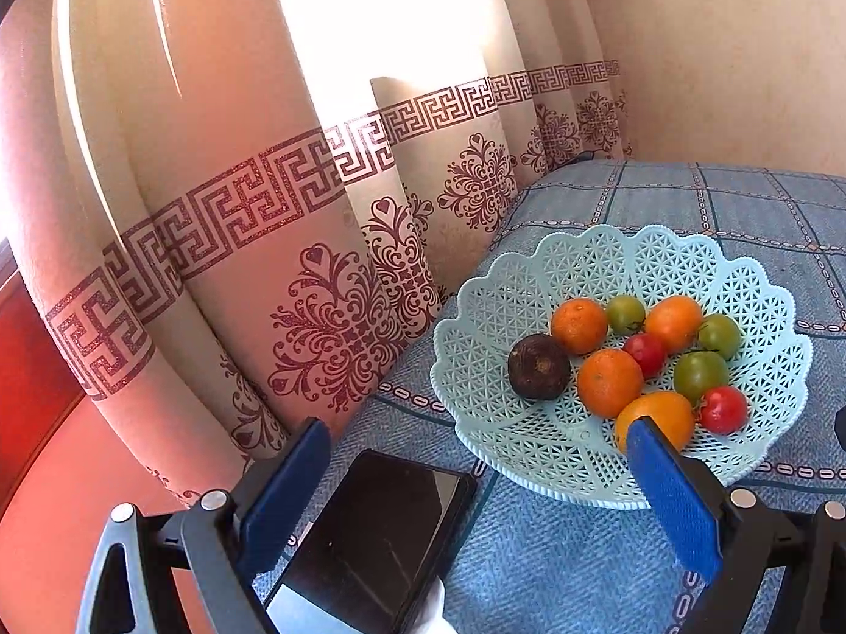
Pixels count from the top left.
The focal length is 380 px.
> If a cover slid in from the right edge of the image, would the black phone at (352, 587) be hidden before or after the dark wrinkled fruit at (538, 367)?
After.
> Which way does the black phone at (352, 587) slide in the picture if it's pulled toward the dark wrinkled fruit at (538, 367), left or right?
Right.
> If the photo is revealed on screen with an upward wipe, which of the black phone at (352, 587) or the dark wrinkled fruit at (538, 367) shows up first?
The black phone.
